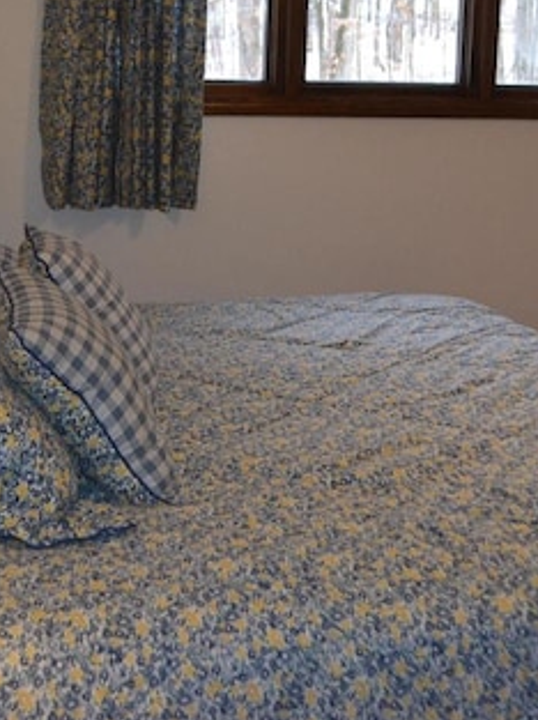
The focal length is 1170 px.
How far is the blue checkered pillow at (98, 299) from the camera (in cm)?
229.7
